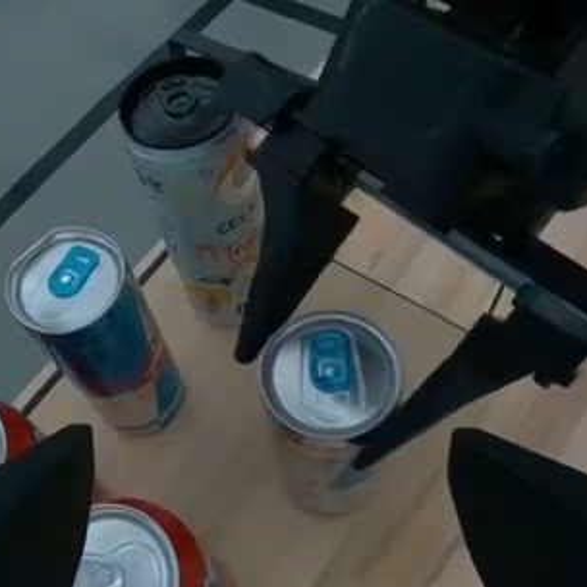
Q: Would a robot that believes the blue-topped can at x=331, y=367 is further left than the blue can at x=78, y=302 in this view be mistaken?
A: yes
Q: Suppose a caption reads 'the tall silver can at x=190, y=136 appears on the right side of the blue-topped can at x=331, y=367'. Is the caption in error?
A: yes
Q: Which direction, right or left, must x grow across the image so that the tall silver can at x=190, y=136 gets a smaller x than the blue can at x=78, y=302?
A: left
